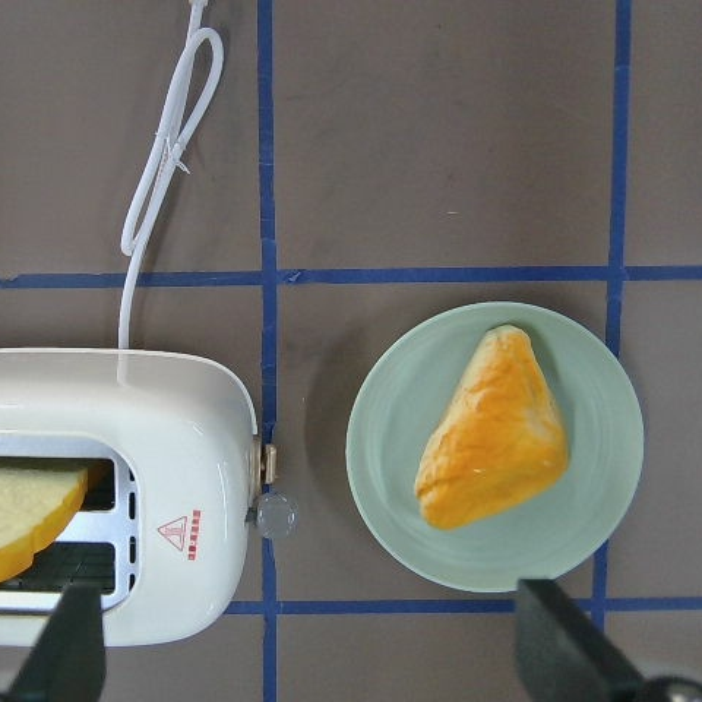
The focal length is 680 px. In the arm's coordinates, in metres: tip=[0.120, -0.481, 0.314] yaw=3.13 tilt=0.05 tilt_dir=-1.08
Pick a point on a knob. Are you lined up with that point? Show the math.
Knob: pixel (275, 511)
Where the gripper would land: (283, 409)
Error right in the image ≈ -0.007 m
Error up in the image ≈ -0.033 m
Image right, in the arm's axes = (cos(yaw), sin(yaw)) = (cos(3.13), sin(3.13)) = (-1.000, 0.012)
Image up, in the arm's axes = (-sin(yaw), cos(yaw)) = (-0.012, -1.000)
Move = error right × image right + error up × image up = -0.007 × (-1.000, 0.012) + (-0.033) × (-0.012, -1.000) = (0.007, 0.033) m
Goal = tip + move = (0.120, -0.481) + (0.007, 0.033) = (0.127, -0.448) m
Distance to move = √(0.007² + 0.033²) = 0.034 m
Lined up (within 0.02 m)? 0.034 ≥ 0.02, so no
